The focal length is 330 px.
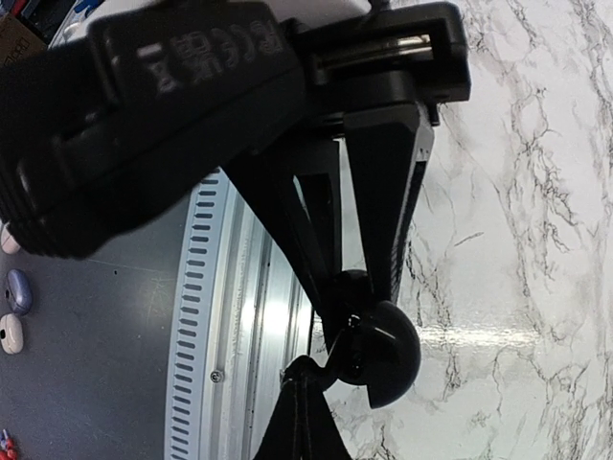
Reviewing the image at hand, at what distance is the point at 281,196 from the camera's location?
0.359ft

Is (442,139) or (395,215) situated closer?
(395,215)

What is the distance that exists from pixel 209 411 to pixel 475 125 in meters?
0.353

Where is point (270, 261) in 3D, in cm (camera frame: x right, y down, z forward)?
(-2.3, 2.8, 27.5)

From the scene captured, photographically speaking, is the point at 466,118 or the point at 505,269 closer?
the point at 505,269

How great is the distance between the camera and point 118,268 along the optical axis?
305mm

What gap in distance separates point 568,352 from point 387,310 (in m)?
0.236

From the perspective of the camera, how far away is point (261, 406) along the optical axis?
0.813 feet

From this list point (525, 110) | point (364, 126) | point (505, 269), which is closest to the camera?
point (364, 126)

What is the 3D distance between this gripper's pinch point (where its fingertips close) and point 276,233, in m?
0.055

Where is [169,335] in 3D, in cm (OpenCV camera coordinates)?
(-11.9, 10.0, 27.9)

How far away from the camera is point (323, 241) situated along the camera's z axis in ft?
0.415

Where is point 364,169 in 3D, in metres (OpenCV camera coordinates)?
(0.019, -0.017, 0.092)

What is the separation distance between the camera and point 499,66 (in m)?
0.272

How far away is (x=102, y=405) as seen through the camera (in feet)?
0.906

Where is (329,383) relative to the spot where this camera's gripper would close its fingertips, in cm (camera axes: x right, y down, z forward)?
(0.9, -0.1, 0.6)

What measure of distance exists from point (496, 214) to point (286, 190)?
0.216m

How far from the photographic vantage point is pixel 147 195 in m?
0.029

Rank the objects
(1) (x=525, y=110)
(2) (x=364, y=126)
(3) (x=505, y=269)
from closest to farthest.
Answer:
(2) (x=364, y=126) < (3) (x=505, y=269) < (1) (x=525, y=110)

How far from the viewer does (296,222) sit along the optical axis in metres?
0.115

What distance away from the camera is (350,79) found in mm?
85

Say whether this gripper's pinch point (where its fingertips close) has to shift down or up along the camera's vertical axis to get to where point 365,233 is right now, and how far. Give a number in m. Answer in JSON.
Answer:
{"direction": "up", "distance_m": 0.050}

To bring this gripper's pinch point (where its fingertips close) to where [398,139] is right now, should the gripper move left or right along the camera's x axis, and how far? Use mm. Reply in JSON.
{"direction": "right", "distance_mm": 25}

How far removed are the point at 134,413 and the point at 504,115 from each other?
18.29 inches

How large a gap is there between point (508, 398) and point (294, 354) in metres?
0.184

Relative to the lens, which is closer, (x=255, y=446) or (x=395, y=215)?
(x=395, y=215)

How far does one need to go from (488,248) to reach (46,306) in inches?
18.88
